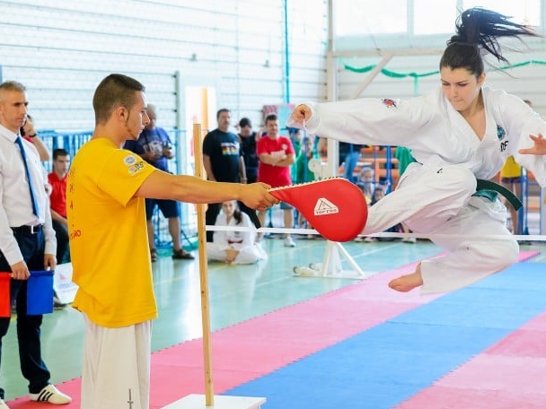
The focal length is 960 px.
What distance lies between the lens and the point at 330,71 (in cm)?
922

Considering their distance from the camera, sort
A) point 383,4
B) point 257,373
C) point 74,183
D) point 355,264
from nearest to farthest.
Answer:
point 74,183, point 257,373, point 355,264, point 383,4

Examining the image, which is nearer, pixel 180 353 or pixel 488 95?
pixel 488 95

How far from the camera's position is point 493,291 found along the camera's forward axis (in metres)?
8.81

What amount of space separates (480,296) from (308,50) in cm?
971

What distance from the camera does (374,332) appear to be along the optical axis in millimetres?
7204

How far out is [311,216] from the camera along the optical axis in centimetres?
371

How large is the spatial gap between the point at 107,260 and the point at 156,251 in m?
7.79

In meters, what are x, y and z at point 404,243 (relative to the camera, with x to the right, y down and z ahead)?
(1.74, 0.52, 12.59)

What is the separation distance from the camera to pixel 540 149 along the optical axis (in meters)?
3.99

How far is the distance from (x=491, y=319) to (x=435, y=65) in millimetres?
11004

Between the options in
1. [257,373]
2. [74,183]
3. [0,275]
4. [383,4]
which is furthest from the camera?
[383,4]

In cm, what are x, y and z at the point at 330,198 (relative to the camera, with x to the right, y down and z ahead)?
(22, -2, 370)

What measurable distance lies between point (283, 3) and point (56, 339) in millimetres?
10297

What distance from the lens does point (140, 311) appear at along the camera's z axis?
367 centimetres

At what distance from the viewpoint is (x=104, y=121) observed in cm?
368

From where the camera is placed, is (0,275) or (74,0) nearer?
(0,275)

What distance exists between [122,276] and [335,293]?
5.42 meters

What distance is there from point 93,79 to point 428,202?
8.08m

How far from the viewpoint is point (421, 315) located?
780 cm

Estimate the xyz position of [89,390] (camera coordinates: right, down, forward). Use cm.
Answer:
(-71, 72, 369)

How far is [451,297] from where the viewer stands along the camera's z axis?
337 inches

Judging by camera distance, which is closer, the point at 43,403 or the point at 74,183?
the point at 74,183
